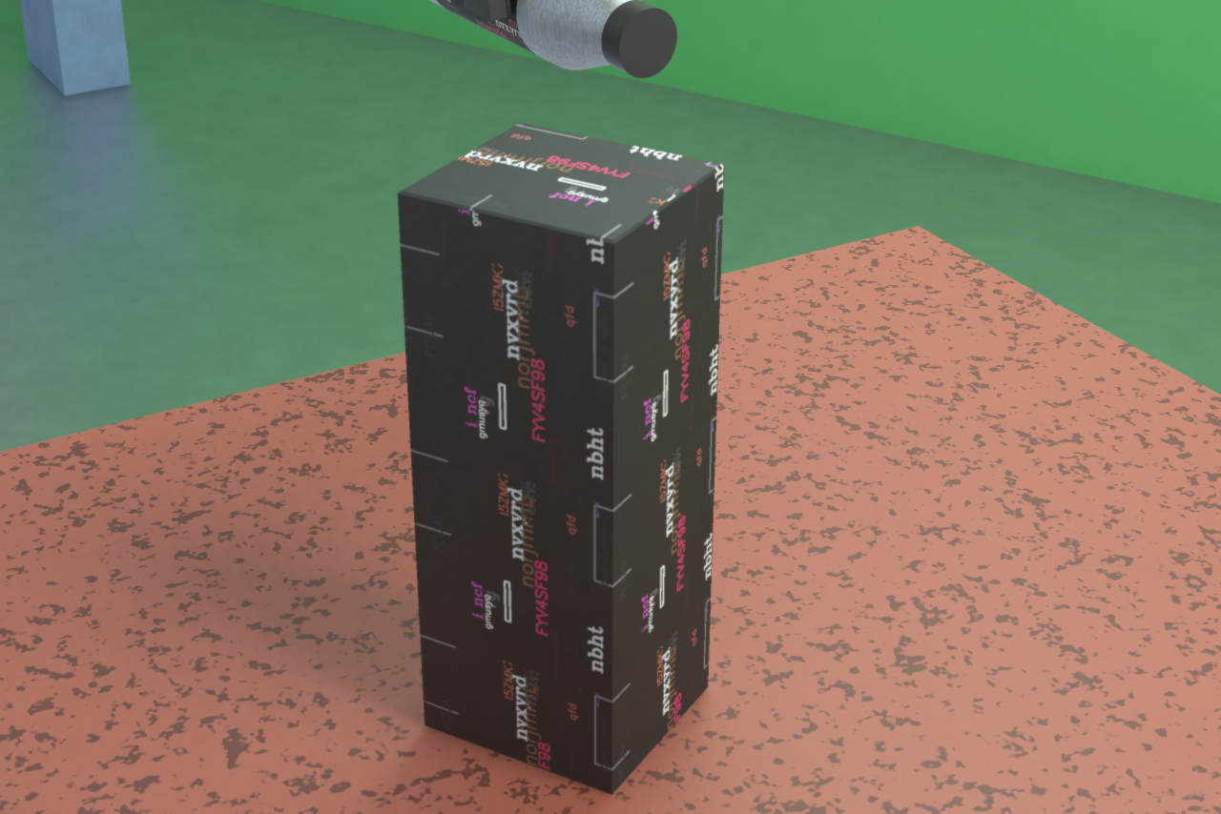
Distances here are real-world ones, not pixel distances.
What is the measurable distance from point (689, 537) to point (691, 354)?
6.8 cm

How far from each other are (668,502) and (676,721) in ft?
0.303

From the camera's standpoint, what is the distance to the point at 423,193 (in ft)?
1.958

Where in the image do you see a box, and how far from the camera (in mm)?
(563, 443), 607 mm

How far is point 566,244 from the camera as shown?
1.886ft

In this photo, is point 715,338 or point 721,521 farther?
point 721,521

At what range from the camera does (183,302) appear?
2.732 m

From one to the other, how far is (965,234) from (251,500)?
224.0cm

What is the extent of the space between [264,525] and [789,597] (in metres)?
0.211

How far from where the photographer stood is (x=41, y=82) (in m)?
3.513

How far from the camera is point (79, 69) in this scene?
343.8 centimetres

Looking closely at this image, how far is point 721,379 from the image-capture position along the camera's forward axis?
3.012 ft

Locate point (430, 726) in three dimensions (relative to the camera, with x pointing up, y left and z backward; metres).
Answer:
(-0.109, 0.061, -0.690)

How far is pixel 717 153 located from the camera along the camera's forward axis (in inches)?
126.83

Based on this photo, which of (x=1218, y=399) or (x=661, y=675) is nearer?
(x=661, y=675)

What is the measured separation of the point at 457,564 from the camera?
65.1cm

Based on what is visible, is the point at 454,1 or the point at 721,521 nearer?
the point at 721,521

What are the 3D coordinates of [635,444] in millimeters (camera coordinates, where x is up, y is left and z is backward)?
(-11, -8, -610)
